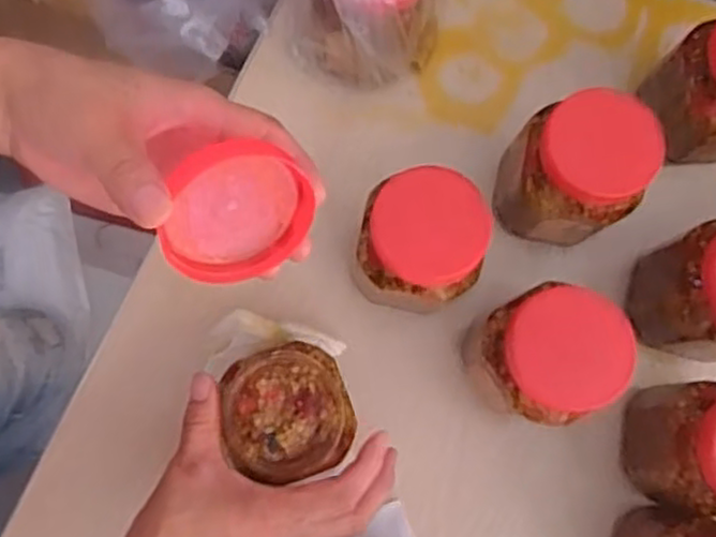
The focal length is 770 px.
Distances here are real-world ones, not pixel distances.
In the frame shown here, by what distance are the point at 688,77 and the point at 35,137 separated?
41.3 centimetres

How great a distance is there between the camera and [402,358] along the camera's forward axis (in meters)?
0.568

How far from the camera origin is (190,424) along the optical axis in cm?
42.8

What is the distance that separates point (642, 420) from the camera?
20.04 inches

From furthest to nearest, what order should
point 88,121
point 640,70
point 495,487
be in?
point 640,70
point 495,487
point 88,121

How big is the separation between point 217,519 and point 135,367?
0.537 ft

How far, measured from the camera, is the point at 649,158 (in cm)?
46.5

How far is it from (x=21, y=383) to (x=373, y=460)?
41.4 centimetres

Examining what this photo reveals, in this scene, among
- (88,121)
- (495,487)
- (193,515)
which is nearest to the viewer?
(88,121)

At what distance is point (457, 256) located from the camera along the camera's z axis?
449 mm

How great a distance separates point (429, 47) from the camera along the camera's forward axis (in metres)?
0.584

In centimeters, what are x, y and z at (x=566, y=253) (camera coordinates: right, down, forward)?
(15.1, -1.1, 57.5)

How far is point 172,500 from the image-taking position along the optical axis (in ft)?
1.348

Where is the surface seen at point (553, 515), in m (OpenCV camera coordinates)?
(0.132, 0.168, 0.546)

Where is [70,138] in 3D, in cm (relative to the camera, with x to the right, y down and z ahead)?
(-12.4, -5.6, 31.9)

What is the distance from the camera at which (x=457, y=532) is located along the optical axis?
537 millimetres

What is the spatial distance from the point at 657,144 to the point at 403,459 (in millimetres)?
265

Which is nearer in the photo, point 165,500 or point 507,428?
point 165,500

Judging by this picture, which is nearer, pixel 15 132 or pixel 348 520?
pixel 15 132

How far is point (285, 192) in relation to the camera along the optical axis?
0.353 m

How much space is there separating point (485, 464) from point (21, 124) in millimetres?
380

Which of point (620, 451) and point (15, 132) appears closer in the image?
point (15, 132)

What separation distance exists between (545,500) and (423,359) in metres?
0.124
